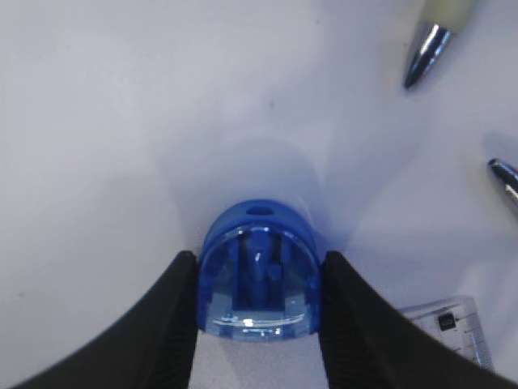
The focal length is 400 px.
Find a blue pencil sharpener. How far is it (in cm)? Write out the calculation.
Pixel: (260, 265)
Opposite edges: (259, 200), (259, 340)
Span in pixels = 340 - 200 = 140 px
Physical span ≈ 4.0 cm
Distance = focal length * physical span / span in pixels = 400 * 4.0 / 140 = 11.4 cm
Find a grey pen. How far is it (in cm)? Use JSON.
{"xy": [445, 18], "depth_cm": 10.0}
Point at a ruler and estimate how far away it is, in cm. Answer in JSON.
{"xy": [450, 320], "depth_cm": 13.0}
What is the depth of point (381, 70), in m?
0.111
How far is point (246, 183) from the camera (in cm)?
12.0
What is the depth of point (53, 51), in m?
0.112
